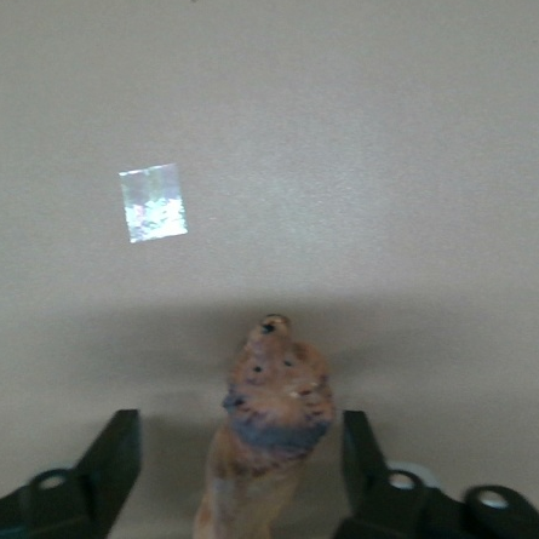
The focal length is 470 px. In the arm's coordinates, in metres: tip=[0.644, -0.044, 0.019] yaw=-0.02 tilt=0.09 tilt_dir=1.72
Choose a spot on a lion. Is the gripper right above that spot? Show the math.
Lion: pixel (269, 424)
Spot straight below the gripper: (240, 431)
Gap right in the image ~ 0.011 m
Gap up in the image ~ 0.014 m
Image right, in the arm's axes = (cos(yaw), sin(yaw)) = (cos(-0.02), sin(-0.02)) = (1.000, -0.020)
Image up, in the arm's axes = (-sin(yaw), cos(yaw)) = (0.020, 1.000)
Move = gap right * image right + gap up * image up = 0.011 * (1.000, -0.020) + 0.014 * (0.020, 1.000) = (0.011, 0.014) m
Target = tip + move = (0.644, -0.044) + (0.011, 0.014) = (0.655, -0.030) m
Distance to move = sqrt(0.011**2 + 0.014**2) = 0.018 m
Lined up (within 0.02 m)? 0.018 < 0.02, so yes
